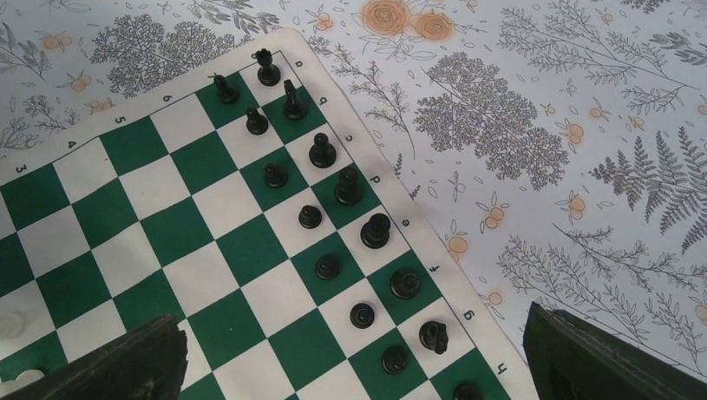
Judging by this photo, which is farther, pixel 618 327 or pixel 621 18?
pixel 621 18

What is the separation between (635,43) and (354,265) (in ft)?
0.985

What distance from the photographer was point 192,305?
0.239m

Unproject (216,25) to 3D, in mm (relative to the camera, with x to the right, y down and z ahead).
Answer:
(-112, -143, 304)

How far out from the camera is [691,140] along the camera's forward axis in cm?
28.5

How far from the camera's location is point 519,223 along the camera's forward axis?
0.262 meters

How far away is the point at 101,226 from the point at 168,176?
55 millimetres

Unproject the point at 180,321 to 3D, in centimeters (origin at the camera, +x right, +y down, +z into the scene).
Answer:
(-11.1, 7.7, 23.6)

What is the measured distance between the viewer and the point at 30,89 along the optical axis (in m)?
0.283

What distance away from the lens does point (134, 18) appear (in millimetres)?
304

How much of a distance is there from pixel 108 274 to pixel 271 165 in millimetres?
128

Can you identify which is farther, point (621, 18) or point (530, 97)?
point (621, 18)

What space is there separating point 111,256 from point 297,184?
5.21 inches

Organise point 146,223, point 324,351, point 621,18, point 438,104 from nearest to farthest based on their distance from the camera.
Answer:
point 324,351, point 146,223, point 438,104, point 621,18

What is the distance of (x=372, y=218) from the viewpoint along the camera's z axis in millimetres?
238

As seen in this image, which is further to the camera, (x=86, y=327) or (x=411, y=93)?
(x=411, y=93)

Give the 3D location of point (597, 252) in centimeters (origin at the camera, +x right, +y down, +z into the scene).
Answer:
(17.1, 3.6, 25.8)

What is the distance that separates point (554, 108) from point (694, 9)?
0.171 metres

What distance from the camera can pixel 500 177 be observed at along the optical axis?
0.272 m

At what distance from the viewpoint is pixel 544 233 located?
261 millimetres

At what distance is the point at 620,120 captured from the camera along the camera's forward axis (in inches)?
11.35

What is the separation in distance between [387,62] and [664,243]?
24.3 centimetres

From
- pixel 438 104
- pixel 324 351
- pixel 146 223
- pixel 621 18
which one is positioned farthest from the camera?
pixel 621 18
